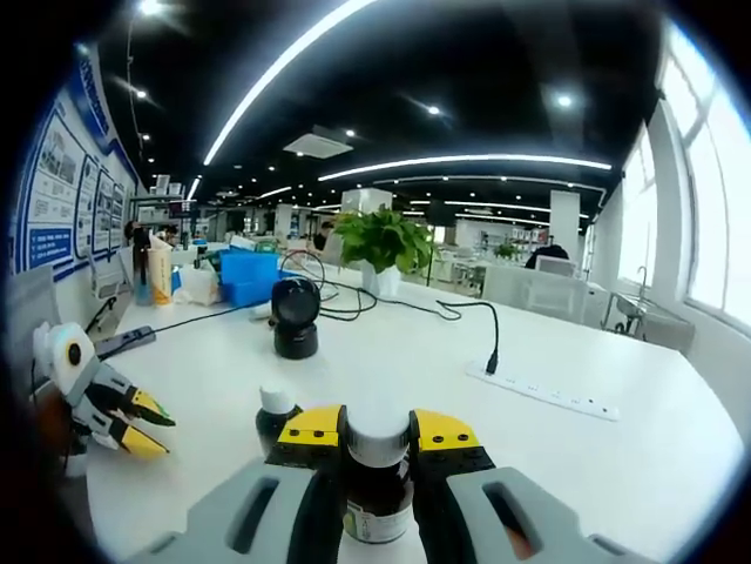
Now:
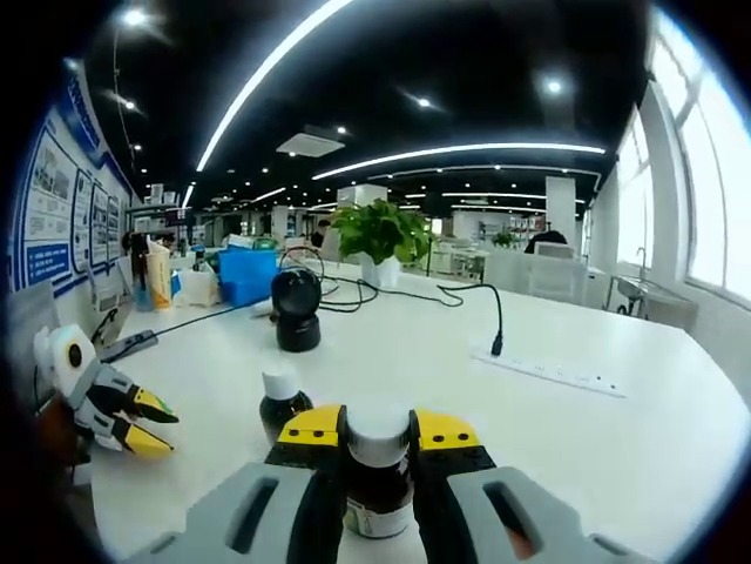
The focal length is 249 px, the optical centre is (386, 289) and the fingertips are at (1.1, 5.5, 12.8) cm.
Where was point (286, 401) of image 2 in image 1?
[282, 415]
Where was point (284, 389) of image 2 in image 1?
[280, 404]
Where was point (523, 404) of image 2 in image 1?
[515, 424]
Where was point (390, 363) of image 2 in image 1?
[385, 376]
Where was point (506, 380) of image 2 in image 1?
[501, 398]
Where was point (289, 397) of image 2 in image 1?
[285, 412]
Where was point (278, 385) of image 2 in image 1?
[274, 401]
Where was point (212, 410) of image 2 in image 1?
[209, 414]
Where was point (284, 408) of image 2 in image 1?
[280, 421]
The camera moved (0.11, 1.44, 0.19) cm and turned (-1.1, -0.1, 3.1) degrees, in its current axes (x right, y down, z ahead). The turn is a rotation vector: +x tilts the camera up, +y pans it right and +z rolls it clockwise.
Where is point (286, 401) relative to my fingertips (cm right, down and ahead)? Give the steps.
Same point in image 1: (282, 415)
Lens distortion: too large to triangulate
Depth by eye ~ 16.9 cm
Right of the camera ~ -7.8 cm
Down from the camera ~ 8.7 cm
From the fingertips = (right, down, depth) - fingertips = (-7.8, 8.7, 16.9) - (1.1, 5.5, 12.8) = (-8.9, 3.2, 4.1) cm
Is that point where the fingertips would close? no
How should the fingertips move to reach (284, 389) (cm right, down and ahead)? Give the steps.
Same point in image 1: (280, 404)
Lens distortion: too large to triangulate
Depth by eye ~ 16.6 cm
Right of the camera ~ -7.8 cm
Down from the camera ~ 7.6 cm
From the fingertips = (right, down, depth) - fingertips = (-7.8, 7.6, 16.6) - (1.1, 5.5, 12.8) = (-8.9, 2.1, 3.8) cm
Is that point where the fingertips would close? no
